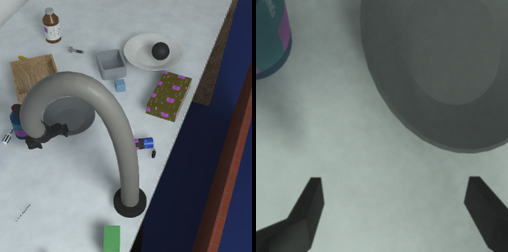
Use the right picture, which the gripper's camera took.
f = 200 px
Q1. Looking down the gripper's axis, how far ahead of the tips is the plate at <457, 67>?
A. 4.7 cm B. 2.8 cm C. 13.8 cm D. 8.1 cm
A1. D

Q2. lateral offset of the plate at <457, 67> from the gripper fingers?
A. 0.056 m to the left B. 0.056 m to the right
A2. B

